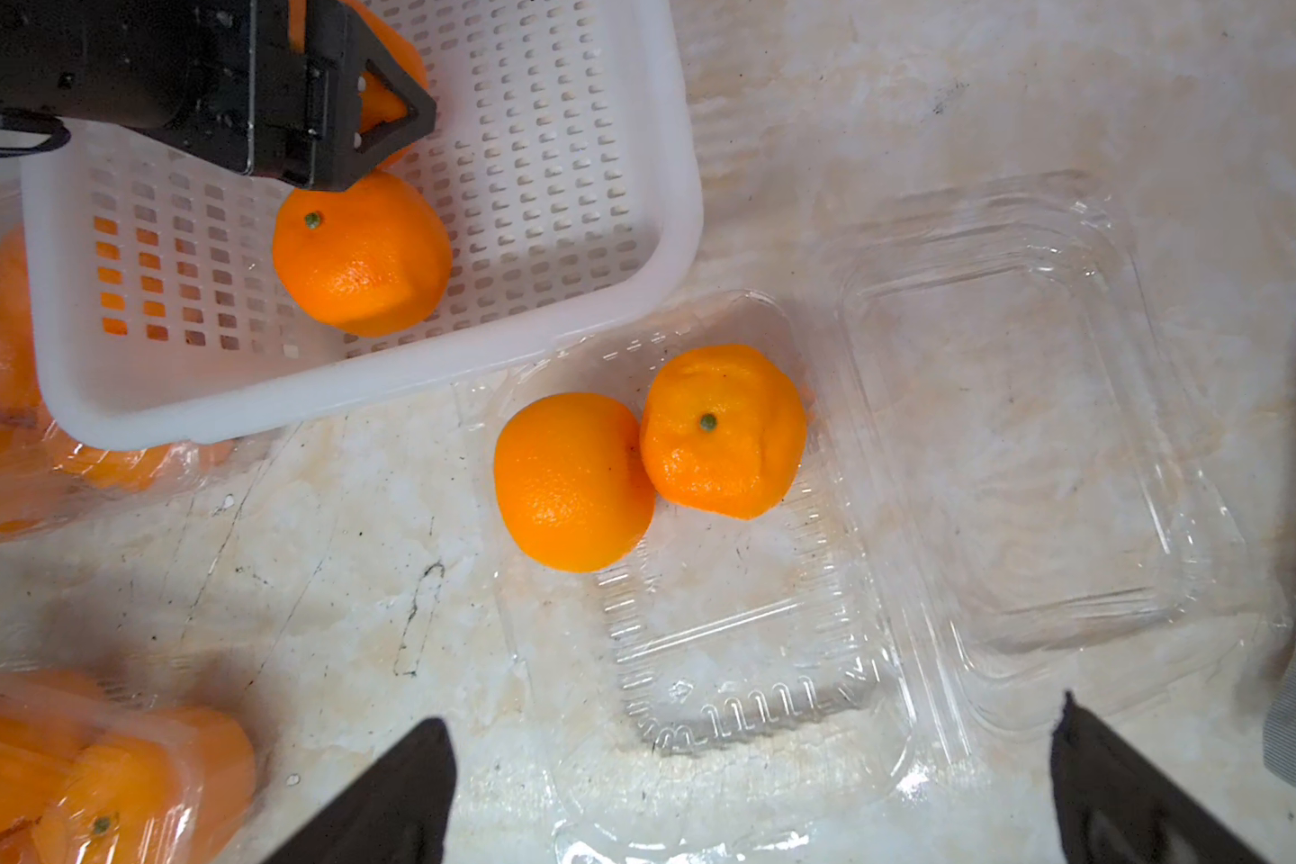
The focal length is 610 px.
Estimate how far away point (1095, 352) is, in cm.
30.2
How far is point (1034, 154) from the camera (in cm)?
31.8
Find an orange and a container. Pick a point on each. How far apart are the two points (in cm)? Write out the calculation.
Orange: pixel (574, 493), depth ~ 25.5 cm
Container: pixel (832, 651), depth ~ 29.7 cm
Gap in the image plane ~ 13.9 cm
Depth gap = 29.7 - 25.5 = 4.2 cm
Total distance = sqrt(gap in the image plane**2 + depth gap**2) = sqrt(13.9**2 + 4.2**2) = 14.5 cm
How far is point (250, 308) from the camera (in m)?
0.313
